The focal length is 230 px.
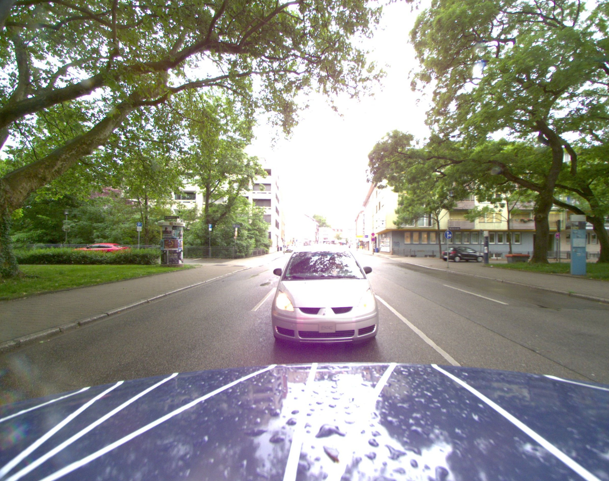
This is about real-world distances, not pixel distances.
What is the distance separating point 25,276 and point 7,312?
3714 mm

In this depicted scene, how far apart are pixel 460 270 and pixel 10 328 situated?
60.0ft

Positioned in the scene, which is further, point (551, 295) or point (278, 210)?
point (278, 210)

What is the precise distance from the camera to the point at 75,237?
2688 cm

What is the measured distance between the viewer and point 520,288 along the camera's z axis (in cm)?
881

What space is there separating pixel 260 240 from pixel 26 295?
26.5 meters

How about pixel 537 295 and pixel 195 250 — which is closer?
pixel 537 295

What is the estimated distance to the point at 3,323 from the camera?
5.12 m

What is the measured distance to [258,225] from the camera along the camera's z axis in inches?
1400

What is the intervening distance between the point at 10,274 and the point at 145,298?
4.42m

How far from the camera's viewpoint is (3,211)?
25.2ft

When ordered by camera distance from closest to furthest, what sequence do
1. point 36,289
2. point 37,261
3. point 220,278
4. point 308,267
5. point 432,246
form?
point 308,267
point 36,289
point 220,278
point 37,261
point 432,246

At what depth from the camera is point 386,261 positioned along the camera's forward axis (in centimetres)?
2216

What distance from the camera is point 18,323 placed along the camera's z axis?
5172 mm

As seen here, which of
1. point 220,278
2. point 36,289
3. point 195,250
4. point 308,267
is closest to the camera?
point 308,267

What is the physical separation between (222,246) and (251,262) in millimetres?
4777

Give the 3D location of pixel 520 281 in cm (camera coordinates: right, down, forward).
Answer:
(976, 183, 994)

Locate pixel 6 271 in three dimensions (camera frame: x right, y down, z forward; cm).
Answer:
(-929, 99, 776)

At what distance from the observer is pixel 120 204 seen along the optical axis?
28.6 meters

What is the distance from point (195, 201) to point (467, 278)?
132 ft

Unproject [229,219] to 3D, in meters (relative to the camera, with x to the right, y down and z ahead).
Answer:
(-8.71, -2.50, 28.02)

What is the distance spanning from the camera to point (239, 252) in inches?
966

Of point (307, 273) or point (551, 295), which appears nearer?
point (307, 273)
